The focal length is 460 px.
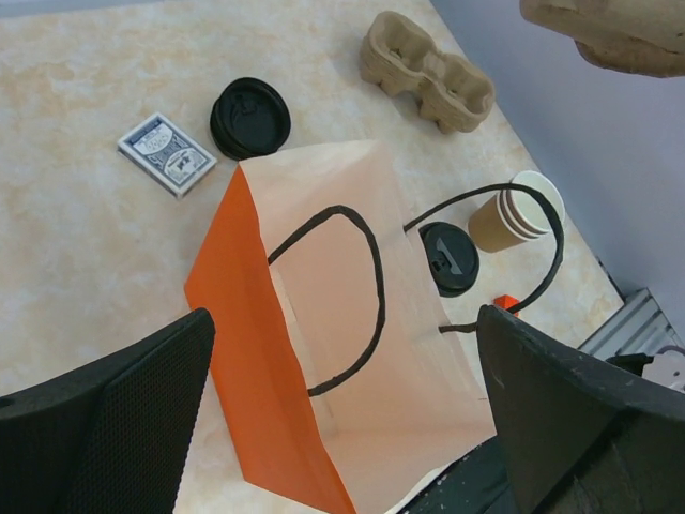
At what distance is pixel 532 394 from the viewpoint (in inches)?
4.10

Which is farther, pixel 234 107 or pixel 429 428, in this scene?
pixel 234 107

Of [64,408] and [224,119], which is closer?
[64,408]

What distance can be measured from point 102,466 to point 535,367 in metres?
0.088

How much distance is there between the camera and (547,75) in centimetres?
79.7

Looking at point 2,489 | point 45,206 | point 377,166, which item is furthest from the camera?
point 45,206

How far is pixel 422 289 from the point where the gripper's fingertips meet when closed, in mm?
176

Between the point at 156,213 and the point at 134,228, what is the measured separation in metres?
0.030

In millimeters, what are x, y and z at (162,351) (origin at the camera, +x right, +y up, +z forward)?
(-41, -22, 106)

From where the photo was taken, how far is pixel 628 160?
74.6 cm

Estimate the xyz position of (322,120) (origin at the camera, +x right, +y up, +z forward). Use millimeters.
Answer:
(-28, 194, 656)

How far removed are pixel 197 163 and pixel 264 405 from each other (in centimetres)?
32.3

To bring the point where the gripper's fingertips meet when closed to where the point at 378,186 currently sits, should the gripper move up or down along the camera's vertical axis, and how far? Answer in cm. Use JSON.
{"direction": "up", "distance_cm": 7.0}

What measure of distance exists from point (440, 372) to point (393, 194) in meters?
0.128

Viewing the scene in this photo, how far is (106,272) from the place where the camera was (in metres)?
0.477

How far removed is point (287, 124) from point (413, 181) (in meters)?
0.212

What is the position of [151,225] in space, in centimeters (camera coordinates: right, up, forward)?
(-21.1, 3.5, 51.1)

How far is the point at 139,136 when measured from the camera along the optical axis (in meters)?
0.520

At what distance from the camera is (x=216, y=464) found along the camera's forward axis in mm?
457

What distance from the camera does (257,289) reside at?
0.280 m

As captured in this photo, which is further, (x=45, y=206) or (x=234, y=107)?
(x=234, y=107)

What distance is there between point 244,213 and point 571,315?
61.8 centimetres

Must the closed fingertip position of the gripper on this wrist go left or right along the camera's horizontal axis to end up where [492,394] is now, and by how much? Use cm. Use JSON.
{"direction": "right", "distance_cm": 4.2}

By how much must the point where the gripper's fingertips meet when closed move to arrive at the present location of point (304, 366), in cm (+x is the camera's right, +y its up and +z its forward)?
(-4.3, -10.4, 37.1)

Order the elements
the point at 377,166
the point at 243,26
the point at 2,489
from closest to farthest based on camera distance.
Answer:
the point at 2,489, the point at 377,166, the point at 243,26

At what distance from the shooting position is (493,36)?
0.844 meters

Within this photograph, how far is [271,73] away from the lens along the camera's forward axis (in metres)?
0.648
